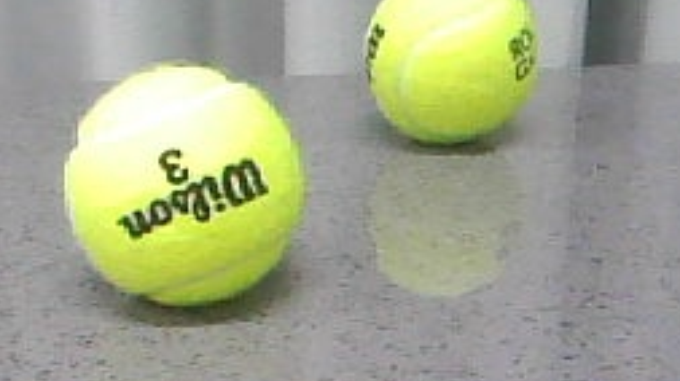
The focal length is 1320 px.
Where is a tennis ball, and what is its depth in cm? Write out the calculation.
Pixel: (184, 186)
Endpoints: (184, 65), (184, 304)
Span in the image = 304 - 65 = 239 px
Physical span: about 6.5 cm
Distance from the camera = focal length * physical span / span in the image = 1320 * 6.5 / 239 = 35.9 cm
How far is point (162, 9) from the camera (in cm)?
63.4
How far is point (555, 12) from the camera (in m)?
0.63
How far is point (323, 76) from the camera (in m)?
0.65
